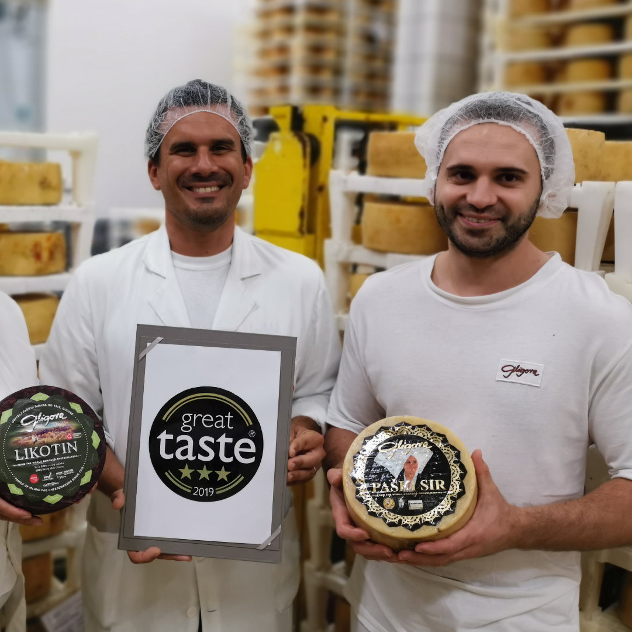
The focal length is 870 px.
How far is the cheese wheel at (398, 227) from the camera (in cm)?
166.0
